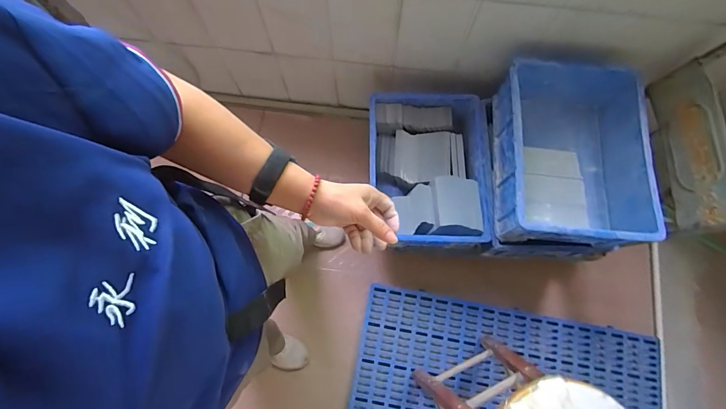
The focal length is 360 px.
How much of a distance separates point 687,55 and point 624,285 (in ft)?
2.676

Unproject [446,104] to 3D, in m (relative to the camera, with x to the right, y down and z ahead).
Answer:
(0.269, -0.325, 1.169)

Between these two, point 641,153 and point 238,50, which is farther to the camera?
point 238,50

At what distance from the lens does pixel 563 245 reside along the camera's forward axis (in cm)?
100.2

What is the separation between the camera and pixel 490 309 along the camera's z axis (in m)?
1.268

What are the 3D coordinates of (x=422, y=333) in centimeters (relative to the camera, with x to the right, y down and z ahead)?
(20.4, 43.9, 123.3)

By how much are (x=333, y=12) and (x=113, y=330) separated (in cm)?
102.8

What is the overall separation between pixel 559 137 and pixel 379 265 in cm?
71.9

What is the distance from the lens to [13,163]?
0.140m

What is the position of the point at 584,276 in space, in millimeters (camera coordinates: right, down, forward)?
(898, 290, 1466)

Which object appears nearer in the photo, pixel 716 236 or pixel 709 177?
pixel 709 177

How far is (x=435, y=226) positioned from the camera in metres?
1.099

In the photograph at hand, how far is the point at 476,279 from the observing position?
61.50 inches

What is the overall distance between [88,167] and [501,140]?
3.486 ft

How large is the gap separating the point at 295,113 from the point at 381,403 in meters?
1.132

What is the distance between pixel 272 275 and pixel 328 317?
2.531ft

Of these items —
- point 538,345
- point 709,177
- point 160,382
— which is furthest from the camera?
point 538,345

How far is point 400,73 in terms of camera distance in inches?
48.37

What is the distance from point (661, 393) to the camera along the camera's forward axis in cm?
124.0

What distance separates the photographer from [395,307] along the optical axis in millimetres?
1250

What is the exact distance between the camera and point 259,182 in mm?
404

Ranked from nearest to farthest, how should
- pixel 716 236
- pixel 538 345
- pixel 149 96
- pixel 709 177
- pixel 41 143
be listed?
pixel 41 143 → pixel 149 96 → pixel 709 177 → pixel 538 345 → pixel 716 236

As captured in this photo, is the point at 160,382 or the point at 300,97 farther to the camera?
the point at 300,97
